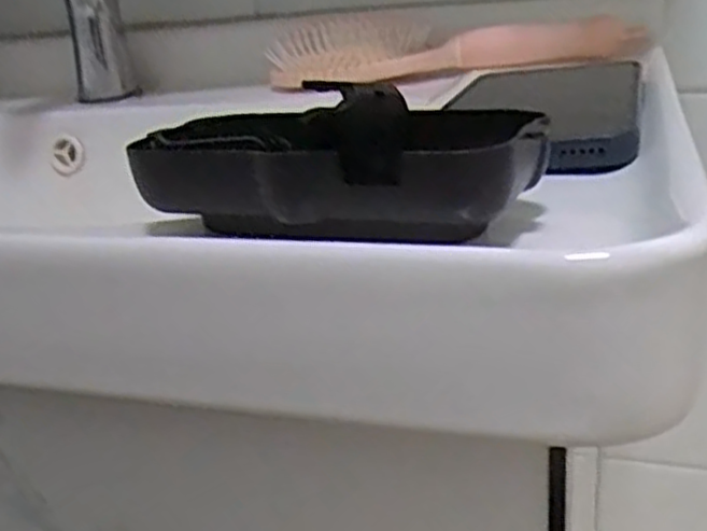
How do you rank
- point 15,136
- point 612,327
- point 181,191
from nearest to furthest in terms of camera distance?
1. point 612,327
2. point 181,191
3. point 15,136

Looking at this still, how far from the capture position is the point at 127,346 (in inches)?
7.54

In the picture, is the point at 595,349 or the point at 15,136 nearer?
the point at 595,349

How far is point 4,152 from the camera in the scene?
63.2 cm

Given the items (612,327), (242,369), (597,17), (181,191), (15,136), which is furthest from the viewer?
(15,136)

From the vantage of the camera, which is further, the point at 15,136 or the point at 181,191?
the point at 15,136

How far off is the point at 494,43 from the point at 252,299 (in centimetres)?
39.7

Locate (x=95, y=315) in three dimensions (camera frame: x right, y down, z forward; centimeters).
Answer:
(-6.0, 1.2, 19.0)

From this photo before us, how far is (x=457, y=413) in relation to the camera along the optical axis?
0.17 metres

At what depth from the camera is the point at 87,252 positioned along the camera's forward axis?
0.607ft

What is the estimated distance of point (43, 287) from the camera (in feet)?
0.63

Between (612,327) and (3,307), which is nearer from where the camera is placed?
(612,327)

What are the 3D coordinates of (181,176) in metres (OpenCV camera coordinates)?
(-0.047, -0.024, 0.224)

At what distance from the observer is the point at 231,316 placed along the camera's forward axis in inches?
7.25

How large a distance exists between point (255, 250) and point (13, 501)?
0.495 feet

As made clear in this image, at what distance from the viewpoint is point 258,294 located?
0.18m

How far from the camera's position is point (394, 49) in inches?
20.57

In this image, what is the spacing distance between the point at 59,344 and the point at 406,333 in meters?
0.09

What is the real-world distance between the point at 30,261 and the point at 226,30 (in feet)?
1.73

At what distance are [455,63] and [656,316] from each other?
15.90 inches

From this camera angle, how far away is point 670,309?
0.516 ft

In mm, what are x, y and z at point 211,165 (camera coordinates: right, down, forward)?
(-39, -28, 226)

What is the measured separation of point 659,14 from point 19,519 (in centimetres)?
48.4
